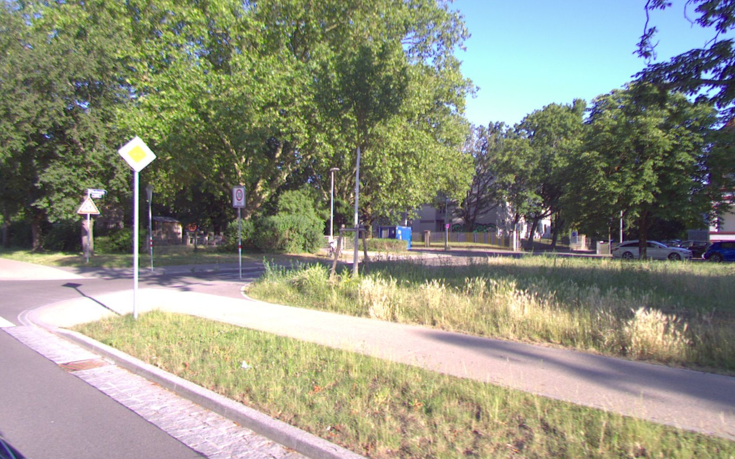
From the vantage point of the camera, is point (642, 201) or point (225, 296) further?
point (642, 201)

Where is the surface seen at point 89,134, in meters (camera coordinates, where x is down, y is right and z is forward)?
(-4.31, -13.03, 23.19)

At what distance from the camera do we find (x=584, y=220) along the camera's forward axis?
103 feet

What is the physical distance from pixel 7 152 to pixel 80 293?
13542mm

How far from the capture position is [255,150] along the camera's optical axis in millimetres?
22205

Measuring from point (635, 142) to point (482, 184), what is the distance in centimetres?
3481

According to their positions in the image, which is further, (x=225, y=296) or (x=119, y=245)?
(x=119, y=245)

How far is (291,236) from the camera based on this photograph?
3038cm

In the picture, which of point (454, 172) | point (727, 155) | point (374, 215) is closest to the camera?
point (727, 155)

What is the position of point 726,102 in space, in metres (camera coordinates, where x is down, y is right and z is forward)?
(-2.33, 6.79, 8.62)

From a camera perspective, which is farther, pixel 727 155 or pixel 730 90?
pixel 727 155

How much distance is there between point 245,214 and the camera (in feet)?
111

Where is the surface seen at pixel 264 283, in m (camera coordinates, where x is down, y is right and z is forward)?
(1.23, -2.36, 11.19)

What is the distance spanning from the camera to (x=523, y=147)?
166ft

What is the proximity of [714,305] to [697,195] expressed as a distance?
80.7ft

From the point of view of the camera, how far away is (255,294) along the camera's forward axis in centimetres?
1039

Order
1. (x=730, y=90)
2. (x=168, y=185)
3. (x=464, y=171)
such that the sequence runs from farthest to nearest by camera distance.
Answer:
(x=464, y=171) → (x=168, y=185) → (x=730, y=90)

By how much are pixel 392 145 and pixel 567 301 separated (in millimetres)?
23679

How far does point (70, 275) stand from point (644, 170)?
90.3 ft

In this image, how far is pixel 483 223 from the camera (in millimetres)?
68747

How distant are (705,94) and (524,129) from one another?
48.0m

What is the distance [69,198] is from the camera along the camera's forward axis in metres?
23.6

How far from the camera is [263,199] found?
1336 inches
